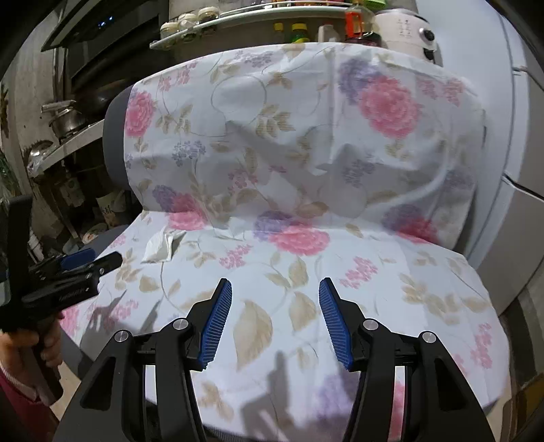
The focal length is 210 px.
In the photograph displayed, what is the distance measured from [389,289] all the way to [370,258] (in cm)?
6.9

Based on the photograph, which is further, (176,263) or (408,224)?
(408,224)

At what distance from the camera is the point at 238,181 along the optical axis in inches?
14.30

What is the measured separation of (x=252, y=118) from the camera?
0.979ft

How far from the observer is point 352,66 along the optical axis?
0.814 feet

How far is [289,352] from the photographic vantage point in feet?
0.629

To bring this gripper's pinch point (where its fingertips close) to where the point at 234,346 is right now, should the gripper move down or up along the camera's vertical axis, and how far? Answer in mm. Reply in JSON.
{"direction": "down", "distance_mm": 85}

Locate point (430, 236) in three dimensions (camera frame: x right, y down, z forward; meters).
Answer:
(0.315, 0.009, 0.336)

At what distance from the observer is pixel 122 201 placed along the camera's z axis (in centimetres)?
79.9

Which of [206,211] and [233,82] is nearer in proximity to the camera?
[233,82]

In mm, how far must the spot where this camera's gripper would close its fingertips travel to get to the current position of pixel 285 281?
148

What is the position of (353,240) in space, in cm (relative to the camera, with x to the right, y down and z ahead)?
(14.0, 1.6, 35.3)

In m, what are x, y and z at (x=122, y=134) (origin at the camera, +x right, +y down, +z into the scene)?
(-0.356, -0.229, 0.357)

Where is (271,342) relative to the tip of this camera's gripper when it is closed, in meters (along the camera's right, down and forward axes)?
(-0.004, 0.081, 0.071)

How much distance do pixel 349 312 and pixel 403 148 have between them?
12.36 inches

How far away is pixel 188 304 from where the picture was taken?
0.239m

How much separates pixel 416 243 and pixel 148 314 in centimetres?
45.2

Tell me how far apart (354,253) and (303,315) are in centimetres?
14.9

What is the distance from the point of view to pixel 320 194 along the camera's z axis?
1.189 ft

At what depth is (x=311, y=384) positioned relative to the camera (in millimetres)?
161

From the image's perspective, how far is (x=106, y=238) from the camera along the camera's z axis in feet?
1.289

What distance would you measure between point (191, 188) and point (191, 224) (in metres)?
0.079

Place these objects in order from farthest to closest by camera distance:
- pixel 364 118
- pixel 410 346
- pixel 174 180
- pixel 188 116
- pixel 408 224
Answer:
pixel 174 180 > pixel 408 224 > pixel 188 116 > pixel 364 118 > pixel 410 346

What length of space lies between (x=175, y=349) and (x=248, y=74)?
0.370 metres

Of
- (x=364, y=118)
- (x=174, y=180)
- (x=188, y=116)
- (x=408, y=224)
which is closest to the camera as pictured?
(x=364, y=118)

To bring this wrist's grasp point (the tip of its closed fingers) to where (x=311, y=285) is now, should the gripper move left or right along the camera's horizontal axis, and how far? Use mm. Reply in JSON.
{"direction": "right", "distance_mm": 48}

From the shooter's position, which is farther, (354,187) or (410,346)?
(354,187)
